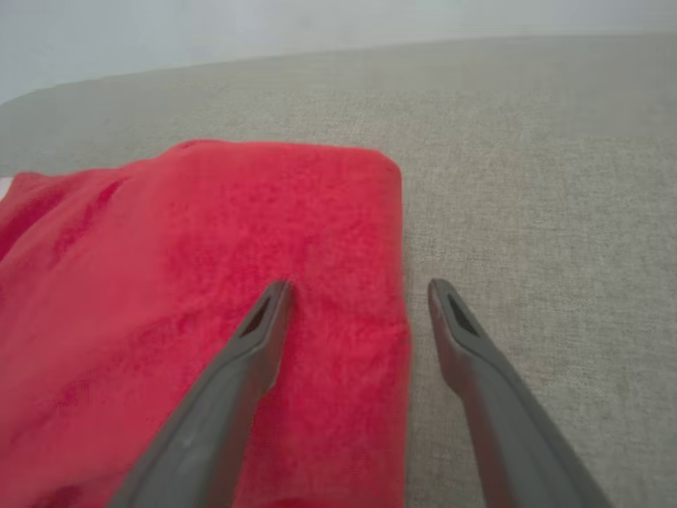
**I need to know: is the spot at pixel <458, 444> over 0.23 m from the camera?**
no

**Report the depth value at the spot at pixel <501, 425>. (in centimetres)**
6.2 cm

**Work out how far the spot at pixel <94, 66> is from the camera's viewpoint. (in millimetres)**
627 mm

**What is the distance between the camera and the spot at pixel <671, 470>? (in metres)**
0.083 m

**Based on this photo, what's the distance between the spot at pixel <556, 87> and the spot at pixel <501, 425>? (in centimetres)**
22.2 cm

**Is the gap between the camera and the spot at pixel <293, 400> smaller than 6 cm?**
no

